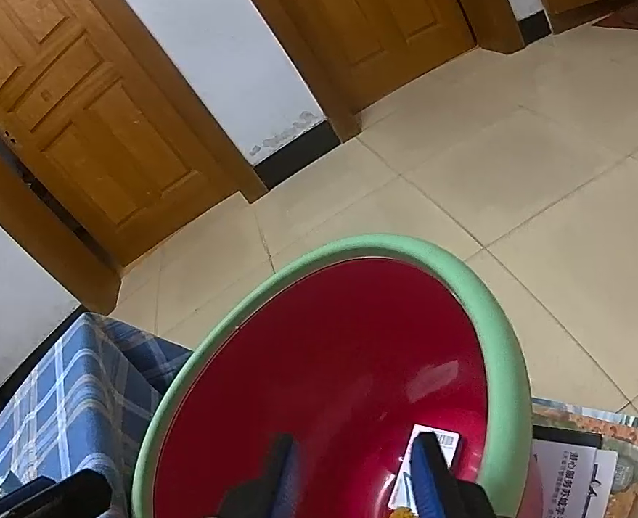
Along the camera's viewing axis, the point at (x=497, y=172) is 1170 millimeters out.
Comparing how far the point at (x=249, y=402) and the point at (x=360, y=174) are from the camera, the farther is the point at (x=360, y=174).
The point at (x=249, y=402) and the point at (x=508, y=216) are 890 millimeters apart.
